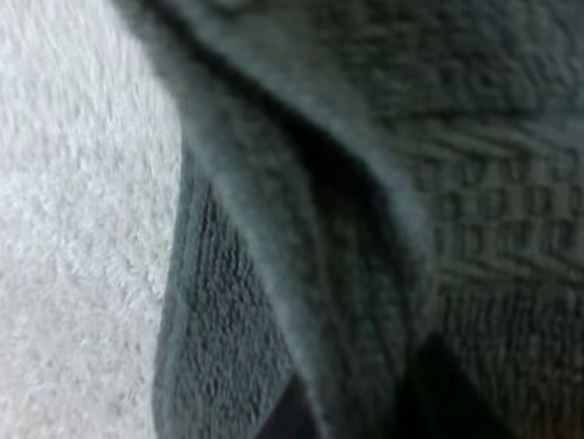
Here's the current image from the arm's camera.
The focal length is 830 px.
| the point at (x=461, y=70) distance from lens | 14.8 cm. |
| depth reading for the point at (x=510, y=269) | 14.5 cm. |
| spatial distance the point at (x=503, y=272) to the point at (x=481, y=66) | 3.6 cm. |
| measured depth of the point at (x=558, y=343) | 14.1 cm. |
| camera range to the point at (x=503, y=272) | 14.6 cm. |
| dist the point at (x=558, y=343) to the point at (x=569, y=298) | 0.8 cm. |
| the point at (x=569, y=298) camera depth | 14.0 cm. |
